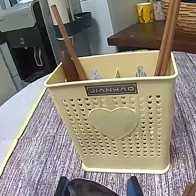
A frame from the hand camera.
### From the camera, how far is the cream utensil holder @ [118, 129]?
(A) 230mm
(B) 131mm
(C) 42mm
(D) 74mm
(A)

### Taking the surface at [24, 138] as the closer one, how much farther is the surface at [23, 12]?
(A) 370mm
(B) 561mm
(A)

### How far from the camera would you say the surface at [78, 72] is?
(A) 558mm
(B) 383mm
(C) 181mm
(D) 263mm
(D)

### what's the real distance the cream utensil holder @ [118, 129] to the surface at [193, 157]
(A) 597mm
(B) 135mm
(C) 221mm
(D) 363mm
(B)

